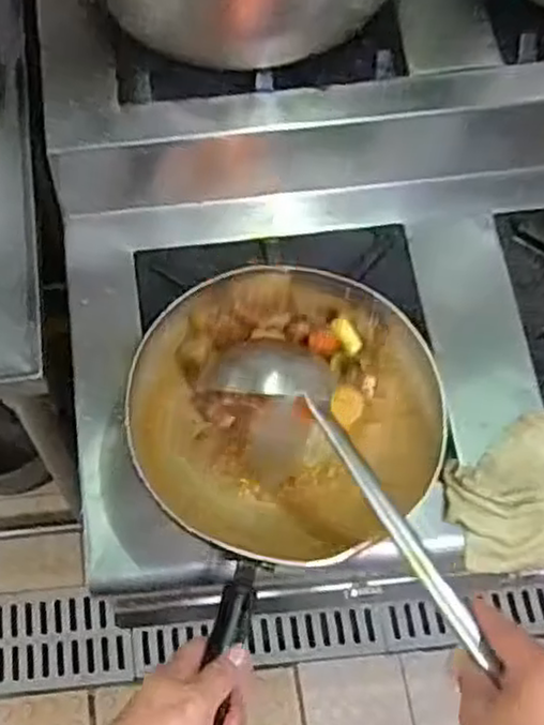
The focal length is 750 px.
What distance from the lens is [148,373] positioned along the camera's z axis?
0.720 m

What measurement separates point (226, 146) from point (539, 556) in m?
0.541

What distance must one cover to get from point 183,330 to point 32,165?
11.21 inches

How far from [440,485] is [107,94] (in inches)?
20.78

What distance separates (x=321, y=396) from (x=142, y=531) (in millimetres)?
221

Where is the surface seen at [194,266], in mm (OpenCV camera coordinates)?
(-91, -104, 868)

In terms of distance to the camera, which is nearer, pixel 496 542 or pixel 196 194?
pixel 496 542

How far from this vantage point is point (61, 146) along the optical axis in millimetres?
788

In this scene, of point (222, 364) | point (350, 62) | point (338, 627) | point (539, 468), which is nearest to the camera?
point (222, 364)

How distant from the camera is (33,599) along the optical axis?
1425 millimetres

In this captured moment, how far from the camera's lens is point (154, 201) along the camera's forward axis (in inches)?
34.61

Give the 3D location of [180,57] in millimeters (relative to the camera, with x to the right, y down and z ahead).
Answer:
(-101, -313, 845)

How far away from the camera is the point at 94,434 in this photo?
75.2 cm

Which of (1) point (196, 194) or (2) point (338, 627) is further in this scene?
(2) point (338, 627)

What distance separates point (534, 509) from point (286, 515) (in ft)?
0.783

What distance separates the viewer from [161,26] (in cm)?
82.5

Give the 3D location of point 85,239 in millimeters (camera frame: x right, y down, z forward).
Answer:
(-210, -133, 845)

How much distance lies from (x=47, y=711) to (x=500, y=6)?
1308 millimetres

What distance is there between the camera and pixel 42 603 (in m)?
1.424

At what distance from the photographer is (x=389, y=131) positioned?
91.5 centimetres

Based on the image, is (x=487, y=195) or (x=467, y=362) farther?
(x=487, y=195)

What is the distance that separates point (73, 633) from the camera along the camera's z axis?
1406mm

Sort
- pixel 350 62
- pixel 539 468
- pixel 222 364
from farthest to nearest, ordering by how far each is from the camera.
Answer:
1. pixel 350 62
2. pixel 539 468
3. pixel 222 364
